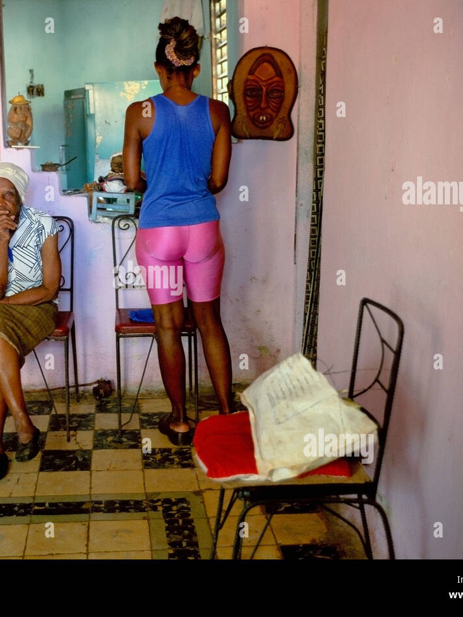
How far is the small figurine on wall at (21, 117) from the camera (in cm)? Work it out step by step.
Edges: (20, 94), (19, 147)
Physical span: about 27.6 cm
Span in pixels = sqrt((20 - 19)^2 + (147 - 94)^2) = 53 px
Focal length: about 690 px
Distance from the camera = focal length * physical span / span in pixels = 690 * 27.6 / 53 = 359.3 cm
